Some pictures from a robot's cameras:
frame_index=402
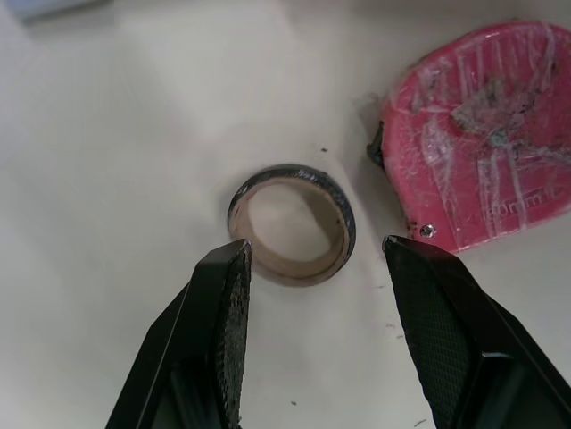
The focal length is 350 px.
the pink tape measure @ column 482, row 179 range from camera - 0.096 meters
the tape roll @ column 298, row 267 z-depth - 0.121 meters
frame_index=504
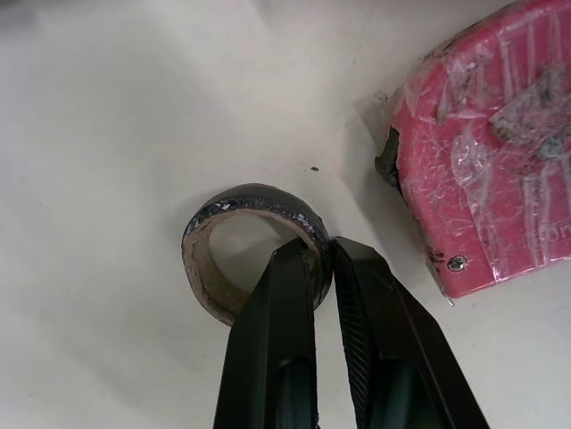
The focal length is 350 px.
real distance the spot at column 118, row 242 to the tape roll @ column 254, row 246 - 0.039 meters
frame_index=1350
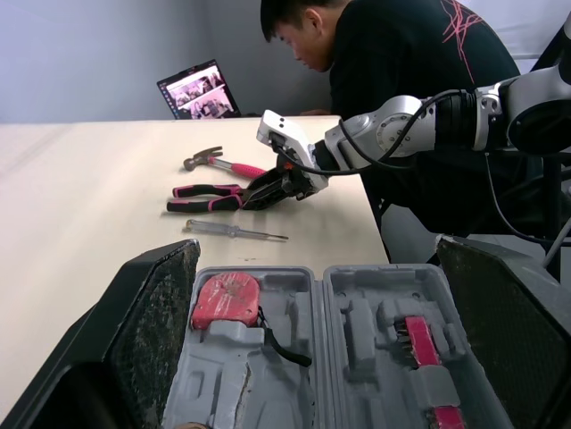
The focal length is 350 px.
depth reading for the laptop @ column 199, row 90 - 1.030 meters
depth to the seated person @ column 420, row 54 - 0.704 meters
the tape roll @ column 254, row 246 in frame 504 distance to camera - 0.102 meters
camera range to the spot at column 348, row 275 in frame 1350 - 0.347 meters
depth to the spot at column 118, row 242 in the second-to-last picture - 0.100 meters
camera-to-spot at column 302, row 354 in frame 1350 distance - 0.285 meters
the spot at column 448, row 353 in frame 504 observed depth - 0.063 meters
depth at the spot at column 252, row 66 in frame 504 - 0.080 meters
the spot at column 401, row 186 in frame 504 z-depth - 0.078 meters
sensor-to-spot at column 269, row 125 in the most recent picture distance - 0.385 meters
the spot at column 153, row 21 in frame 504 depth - 0.076 meters
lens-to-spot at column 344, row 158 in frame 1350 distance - 0.412 meters
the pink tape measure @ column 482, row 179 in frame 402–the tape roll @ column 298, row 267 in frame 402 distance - 0.063 meters
